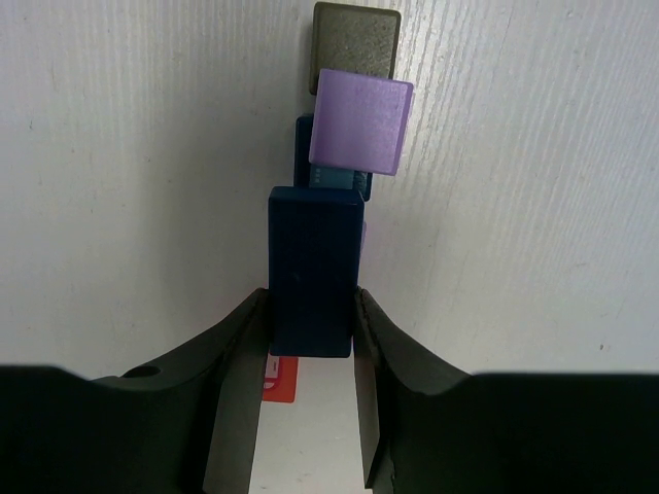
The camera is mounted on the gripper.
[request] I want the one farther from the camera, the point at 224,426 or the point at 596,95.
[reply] point at 596,95
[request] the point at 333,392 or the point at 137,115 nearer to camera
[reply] point at 137,115
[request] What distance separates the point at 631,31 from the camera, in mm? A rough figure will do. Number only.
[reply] 160
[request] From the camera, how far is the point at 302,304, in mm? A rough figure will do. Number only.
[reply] 139
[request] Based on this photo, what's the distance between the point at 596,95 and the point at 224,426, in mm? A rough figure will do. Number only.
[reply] 189
